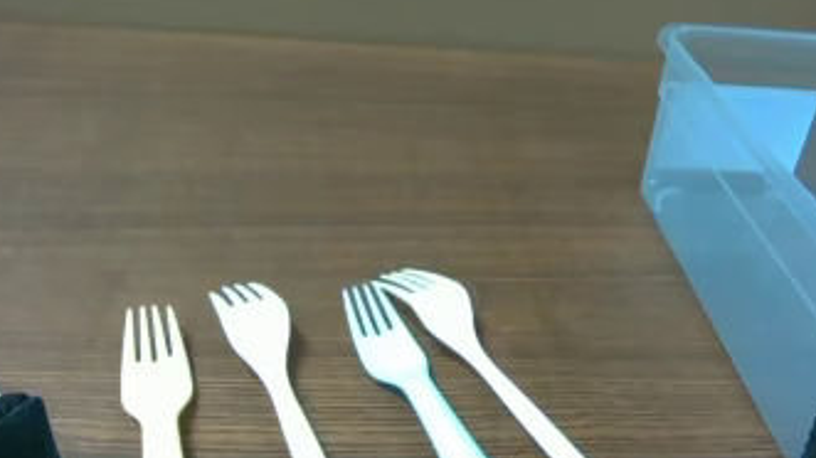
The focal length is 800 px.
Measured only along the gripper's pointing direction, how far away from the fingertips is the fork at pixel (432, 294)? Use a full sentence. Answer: To be level with the fork at pixel (432, 294), the gripper must still advance 229 millimetres.
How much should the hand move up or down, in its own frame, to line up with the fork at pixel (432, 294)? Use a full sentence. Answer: The up/down move of the end effector in its own frame that lines it up with the fork at pixel (432, 294) is 146 millimetres down.
